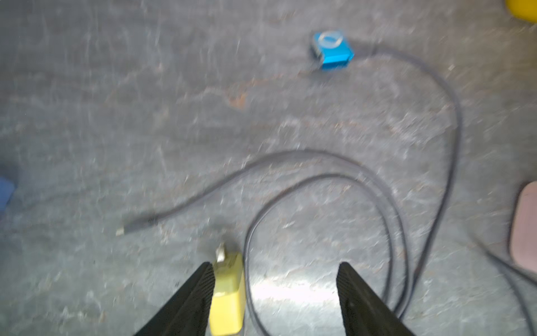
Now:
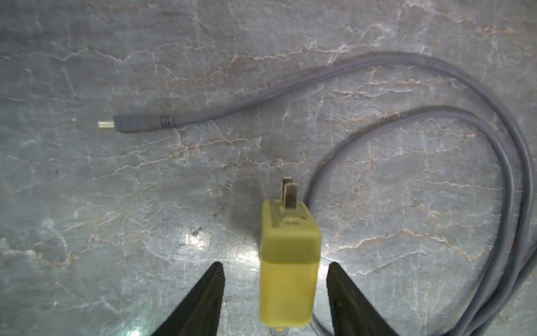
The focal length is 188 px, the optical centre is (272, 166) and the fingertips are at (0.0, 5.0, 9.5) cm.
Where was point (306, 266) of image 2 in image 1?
[231, 296]
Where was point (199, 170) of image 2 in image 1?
[174, 245]
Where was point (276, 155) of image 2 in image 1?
[220, 227]
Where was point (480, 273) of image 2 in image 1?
[386, 280]
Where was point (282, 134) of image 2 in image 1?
[221, 214]
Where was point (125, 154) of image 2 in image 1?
[131, 244]
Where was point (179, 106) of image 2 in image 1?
[159, 210]
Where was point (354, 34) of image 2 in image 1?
[254, 149]
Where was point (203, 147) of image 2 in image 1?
[175, 231]
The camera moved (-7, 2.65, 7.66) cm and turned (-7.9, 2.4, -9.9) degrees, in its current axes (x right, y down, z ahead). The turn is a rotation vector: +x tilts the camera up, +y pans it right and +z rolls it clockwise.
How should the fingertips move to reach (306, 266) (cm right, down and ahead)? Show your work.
In image 1: (231, 296)
Lens distortion: small
Corrected for the turn = (231, 296) rotated by (7.9, -2.4, 9.9) degrees = (208, 253)
Parallax in x = 208 − 306 = -98 px
Pixels from centre = 208 − 272 = -64 px
Depth = (focal length × move right − pixels from centre × move ahead) / parallax = (188 × (-7) − (-64) × 7.66) / (-98) = (-1316 − (-490.24)) / (-98) = -825.76 / (-98) = 8.4 cm
Right of the camera ≈ 1.5 cm
Down from the camera ≈ 4.2 cm
Offset = (right, down, depth) − fingertips = (1.5, 4.2, 8.4) − (0.0, 5.0, 9.5) = (1.5, -0.8, -1.1) cm
Would closing now pinch that exact spot? maybe
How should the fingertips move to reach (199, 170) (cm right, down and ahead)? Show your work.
In image 1: (174, 245)
Lens distortion: small
Corrected for the turn = (174, 245) rotated by (7.9, -2.4, 9.9) degrees = (158, 200)
Parallax in x = 158 − 199 = -41 px
Pixels from centre = 158 − 272 = -114 px
Depth = (focal length × move right − pixels from centre × move ahead) / parallax = (188 × (-7) − (-114) × 7.66) / (-41) = (-1316 − (-873.24)) / (-41) = -442.76 / (-41) = 10.8 cm
Right of the camera = (x − centre x) × depth / focal length = (199 − 272) × 10.8 / 188 = -4.2 cm
Down from the camera = (y − centre y) × depth / focal length = (170 − 166) × 10.8 / 188 = 0.2 cm
Offset = (right, down, depth) − fingertips = (-4.2, 0.2, 10.8) − (0.0, 5.0, 9.5) = (-4.2, -4.8, 1.3) cm
Would closing now pinch that exact spot? no
